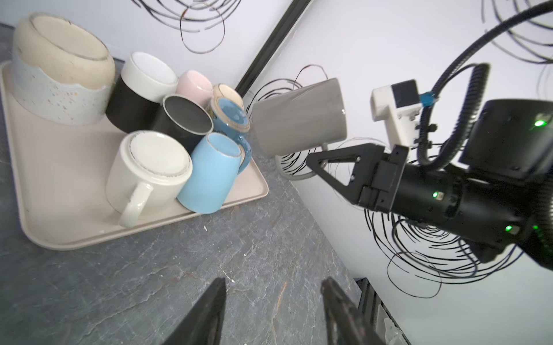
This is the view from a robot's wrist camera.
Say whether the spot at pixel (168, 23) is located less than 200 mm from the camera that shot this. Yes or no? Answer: no
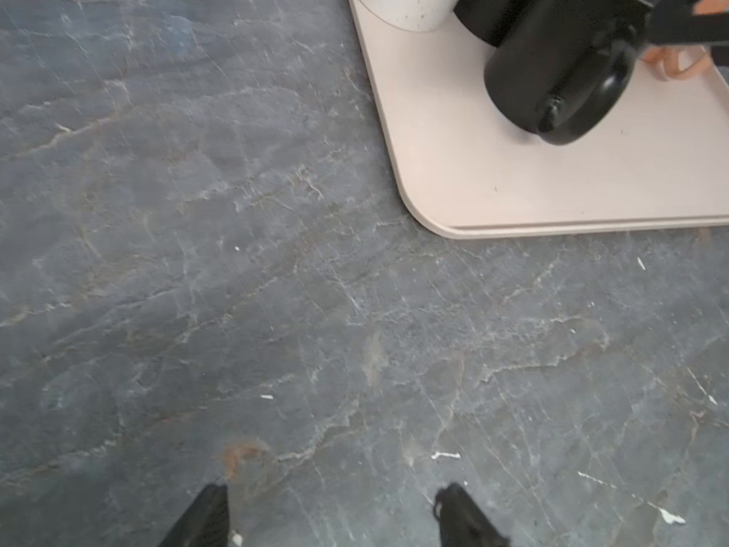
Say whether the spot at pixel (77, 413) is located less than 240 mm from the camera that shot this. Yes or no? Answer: yes
